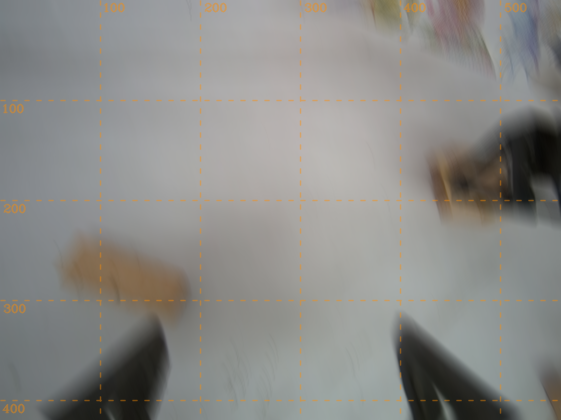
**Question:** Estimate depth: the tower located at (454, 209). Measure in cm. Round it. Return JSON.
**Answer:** {"answer_cm": 27}

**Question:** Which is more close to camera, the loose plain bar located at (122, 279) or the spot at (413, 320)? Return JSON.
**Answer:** {"answer": "loose plain bar located at (122, 279)"}

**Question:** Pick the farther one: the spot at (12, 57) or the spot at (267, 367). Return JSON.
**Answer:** {"answer": "spot at (12, 57)"}

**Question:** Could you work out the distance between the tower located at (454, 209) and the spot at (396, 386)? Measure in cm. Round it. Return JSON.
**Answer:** {"answer_cm": 19}

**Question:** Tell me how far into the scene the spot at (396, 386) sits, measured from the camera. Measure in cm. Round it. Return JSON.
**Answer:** {"answer_cm": 19}

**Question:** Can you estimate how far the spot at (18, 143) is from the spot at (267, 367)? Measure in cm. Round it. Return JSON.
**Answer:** {"answer_cm": 25}

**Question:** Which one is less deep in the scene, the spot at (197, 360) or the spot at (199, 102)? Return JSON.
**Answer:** {"answer": "spot at (197, 360)"}

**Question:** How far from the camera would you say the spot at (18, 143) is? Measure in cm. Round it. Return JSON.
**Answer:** {"answer_cm": 18}

